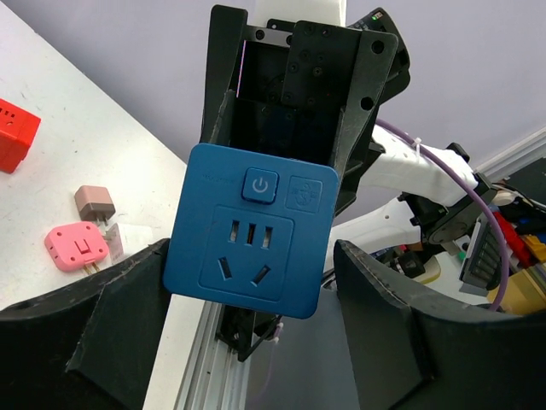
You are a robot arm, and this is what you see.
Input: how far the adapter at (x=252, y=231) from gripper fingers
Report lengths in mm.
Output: Around 24 millimetres to the adapter at (x=252, y=231).
